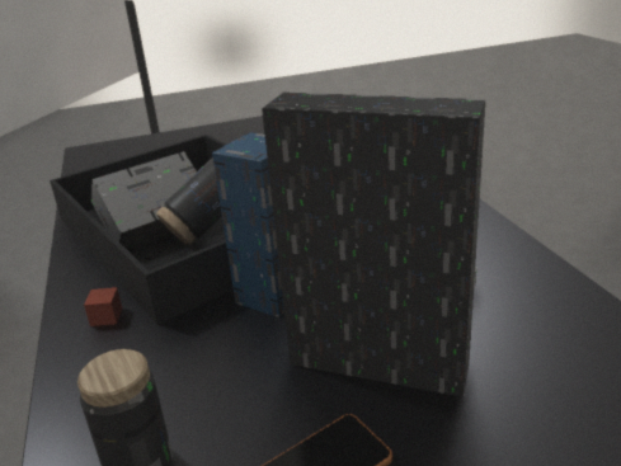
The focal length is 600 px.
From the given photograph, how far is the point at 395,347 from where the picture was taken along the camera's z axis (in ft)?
2.04

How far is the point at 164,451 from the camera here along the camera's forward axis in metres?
0.56

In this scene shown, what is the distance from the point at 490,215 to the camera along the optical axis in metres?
0.96

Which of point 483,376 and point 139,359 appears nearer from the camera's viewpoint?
point 139,359

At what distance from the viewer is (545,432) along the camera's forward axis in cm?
57.6

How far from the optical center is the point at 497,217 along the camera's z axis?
0.95 meters

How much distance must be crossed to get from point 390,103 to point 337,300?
211 millimetres

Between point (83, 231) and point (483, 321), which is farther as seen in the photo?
point (83, 231)

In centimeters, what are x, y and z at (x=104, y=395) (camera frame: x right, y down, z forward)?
(-16.7, 13.2, 49.6)

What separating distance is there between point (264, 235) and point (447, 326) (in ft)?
0.79

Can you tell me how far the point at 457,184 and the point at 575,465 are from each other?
0.28 metres

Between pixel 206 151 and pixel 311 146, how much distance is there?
67.2 centimetres

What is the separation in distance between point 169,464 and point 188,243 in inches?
14.09

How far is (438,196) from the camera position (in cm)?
52.1

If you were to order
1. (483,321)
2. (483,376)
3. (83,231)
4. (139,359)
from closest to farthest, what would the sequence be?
(139,359) → (483,376) → (483,321) → (83,231)

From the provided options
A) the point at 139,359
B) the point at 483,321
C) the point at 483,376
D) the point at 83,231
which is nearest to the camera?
the point at 139,359

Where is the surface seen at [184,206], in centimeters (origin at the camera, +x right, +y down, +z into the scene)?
(-17.7, -3.8, 84.3)

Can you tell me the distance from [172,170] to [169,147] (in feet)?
0.60

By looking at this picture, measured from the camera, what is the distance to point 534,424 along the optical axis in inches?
23.03

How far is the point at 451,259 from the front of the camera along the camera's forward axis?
1.796 ft

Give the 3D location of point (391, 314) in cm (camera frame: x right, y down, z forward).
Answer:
(8.2, 8.1, 60.1)

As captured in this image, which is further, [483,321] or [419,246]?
[483,321]

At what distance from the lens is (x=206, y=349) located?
0.72m
